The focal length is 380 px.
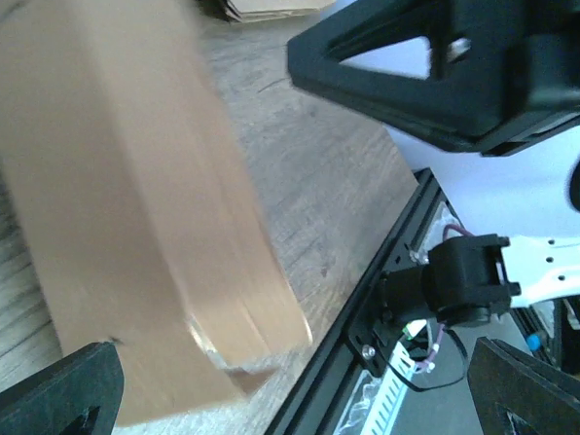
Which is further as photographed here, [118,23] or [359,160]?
[359,160]

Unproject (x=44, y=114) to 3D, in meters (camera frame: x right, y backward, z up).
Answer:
(-0.121, -0.187, 0.051)

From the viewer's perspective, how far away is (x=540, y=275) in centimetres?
34.2

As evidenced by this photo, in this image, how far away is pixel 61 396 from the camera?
72mm

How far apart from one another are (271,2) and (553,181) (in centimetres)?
51.2

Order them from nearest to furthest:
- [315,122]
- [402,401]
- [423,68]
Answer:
[402,401] → [315,122] → [423,68]

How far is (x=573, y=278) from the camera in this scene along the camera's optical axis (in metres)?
0.332

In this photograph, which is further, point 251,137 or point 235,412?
point 251,137

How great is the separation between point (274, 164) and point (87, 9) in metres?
0.261

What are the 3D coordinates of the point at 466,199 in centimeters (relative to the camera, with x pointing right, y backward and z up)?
(32.3, -69.2, 3.2)

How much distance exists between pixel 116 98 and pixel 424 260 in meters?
0.496

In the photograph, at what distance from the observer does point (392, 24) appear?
148 mm

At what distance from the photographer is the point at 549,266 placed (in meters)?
0.341

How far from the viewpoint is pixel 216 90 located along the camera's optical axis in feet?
1.311

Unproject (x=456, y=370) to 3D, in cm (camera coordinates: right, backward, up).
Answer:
(24.1, -54.1, -22.1)

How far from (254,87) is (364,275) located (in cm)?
26.0

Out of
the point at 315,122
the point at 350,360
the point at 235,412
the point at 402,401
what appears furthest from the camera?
the point at 315,122

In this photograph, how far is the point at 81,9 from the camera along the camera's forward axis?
0.177 m

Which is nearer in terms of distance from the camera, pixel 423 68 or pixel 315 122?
pixel 315 122

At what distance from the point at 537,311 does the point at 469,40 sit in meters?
0.911

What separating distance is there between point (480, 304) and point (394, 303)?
10.5cm

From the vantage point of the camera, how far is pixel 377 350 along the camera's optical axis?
424 mm

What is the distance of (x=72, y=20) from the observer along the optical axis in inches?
6.99
